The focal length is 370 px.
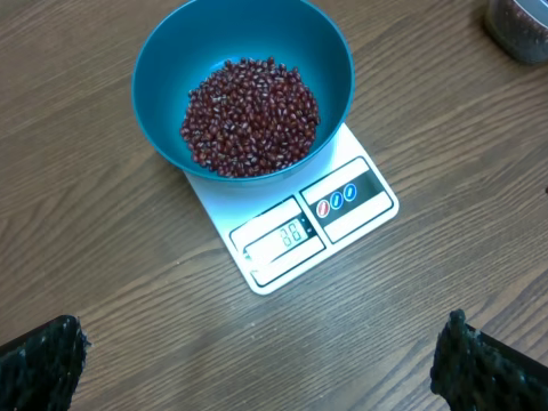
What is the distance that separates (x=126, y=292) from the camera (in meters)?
0.333

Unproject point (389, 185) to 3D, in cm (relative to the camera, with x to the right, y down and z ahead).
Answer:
(10.9, -1.9, 35.4)

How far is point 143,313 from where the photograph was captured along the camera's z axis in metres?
0.327

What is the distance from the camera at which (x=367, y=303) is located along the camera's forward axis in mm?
324

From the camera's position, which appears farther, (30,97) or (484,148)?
(30,97)

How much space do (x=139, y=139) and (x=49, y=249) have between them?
0.450 ft

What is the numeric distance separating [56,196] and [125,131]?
94mm

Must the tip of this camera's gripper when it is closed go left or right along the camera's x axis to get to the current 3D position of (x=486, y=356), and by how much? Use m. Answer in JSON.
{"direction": "right", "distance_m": 0.047}

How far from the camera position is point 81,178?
368mm

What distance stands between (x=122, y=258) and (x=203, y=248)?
3.02 inches

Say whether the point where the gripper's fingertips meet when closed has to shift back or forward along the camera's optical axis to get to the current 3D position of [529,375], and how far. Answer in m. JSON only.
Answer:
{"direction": "back", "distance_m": 0.029}

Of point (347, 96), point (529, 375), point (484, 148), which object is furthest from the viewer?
point (484, 148)

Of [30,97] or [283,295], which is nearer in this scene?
[283,295]

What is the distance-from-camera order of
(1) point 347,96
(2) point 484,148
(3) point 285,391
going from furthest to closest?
(2) point 484,148, (3) point 285,391, (1) point 347,96

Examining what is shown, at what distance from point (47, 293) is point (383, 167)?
0.336m

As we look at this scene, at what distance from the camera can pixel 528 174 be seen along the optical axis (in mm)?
353

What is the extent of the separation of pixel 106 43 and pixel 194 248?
0.863ft

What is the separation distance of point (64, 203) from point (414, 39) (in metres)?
0.403

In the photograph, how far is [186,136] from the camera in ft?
1.061

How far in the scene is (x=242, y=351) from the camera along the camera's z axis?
315 millimetres

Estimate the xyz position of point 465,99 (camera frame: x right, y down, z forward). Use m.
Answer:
(0.194, -0.107, 0.379)

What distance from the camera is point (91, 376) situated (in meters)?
0.313

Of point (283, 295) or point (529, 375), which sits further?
point (283, 295)

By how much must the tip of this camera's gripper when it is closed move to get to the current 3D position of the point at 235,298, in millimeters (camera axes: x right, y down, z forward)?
(-31, 49, 233)

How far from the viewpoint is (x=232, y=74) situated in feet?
1.107

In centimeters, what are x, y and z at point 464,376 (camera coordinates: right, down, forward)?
(4.3, 3.9, 8.5)

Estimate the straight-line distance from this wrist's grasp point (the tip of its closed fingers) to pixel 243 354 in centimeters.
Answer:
24.0
